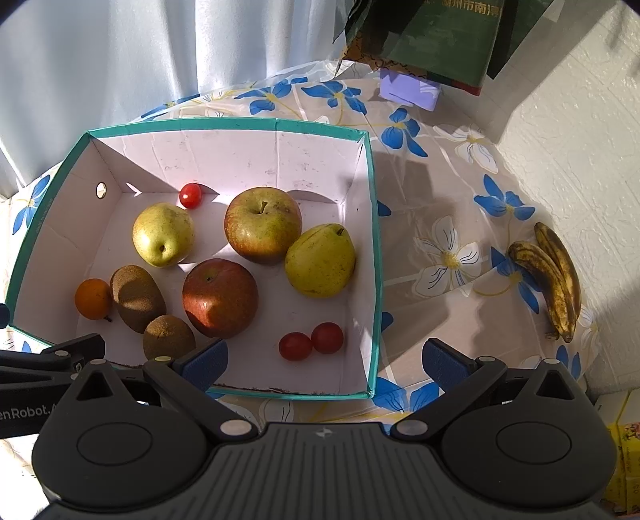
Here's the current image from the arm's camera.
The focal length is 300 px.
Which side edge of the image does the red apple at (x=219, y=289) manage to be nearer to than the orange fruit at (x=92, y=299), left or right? right
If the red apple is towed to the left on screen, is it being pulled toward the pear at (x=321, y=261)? no
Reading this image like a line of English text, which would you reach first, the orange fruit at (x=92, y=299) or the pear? the orange fruit
